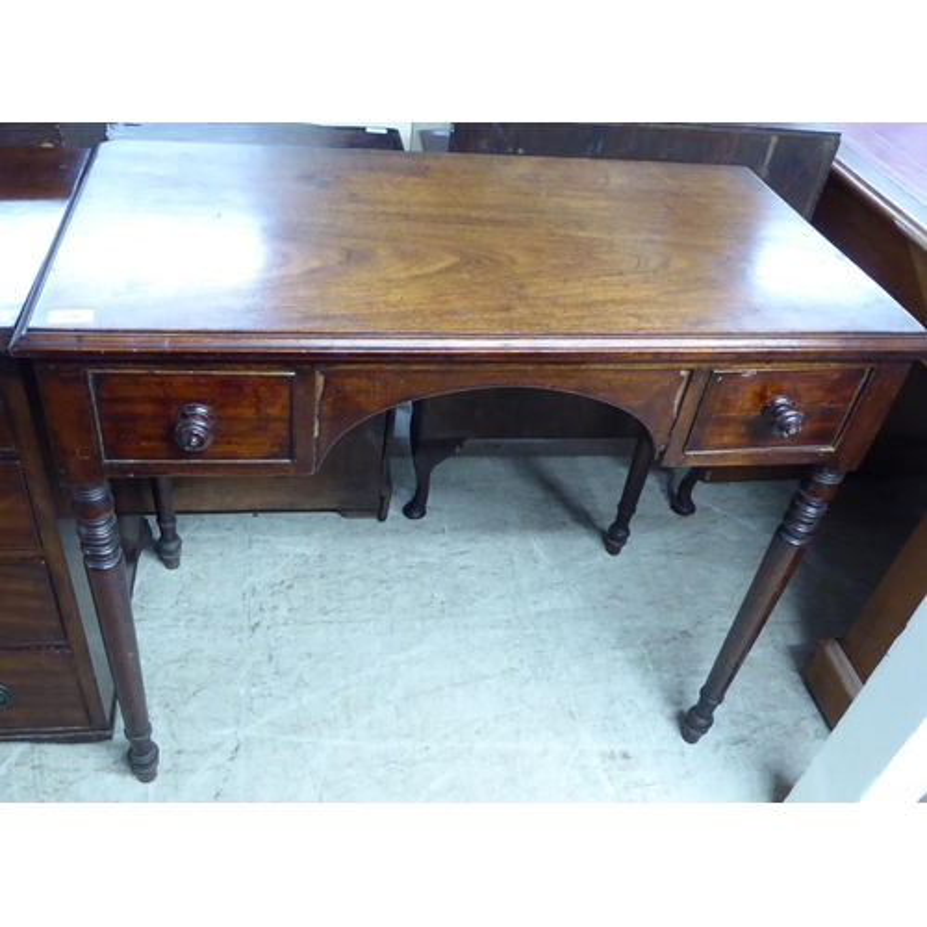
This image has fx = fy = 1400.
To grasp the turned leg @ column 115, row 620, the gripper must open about 0.04 meters.
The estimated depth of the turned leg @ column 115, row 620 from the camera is 1.99 meters.
